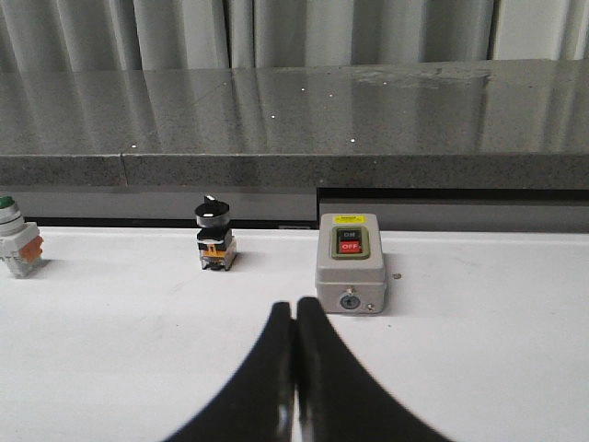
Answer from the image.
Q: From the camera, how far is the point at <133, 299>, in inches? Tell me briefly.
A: In this image, the depth of the point at <133, 299> is roughly 17.0 in.
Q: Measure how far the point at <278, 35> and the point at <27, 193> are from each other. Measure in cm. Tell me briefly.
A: Between the point at <278, 35> and the point at <27, 193>, the distance is 68.9 cm.
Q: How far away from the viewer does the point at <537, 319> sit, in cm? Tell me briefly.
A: The point at <537, 319> has a depth from the camera of 38.4 cm.
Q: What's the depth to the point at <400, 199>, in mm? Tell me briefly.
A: Along the camera's viewing axis, the point at <400, 199> is 521 mm out.
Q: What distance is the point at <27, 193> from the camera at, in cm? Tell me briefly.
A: In this image, the depth of the point at <27, 193> is roughly 56.3 cm.
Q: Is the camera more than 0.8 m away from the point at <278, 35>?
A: Yes
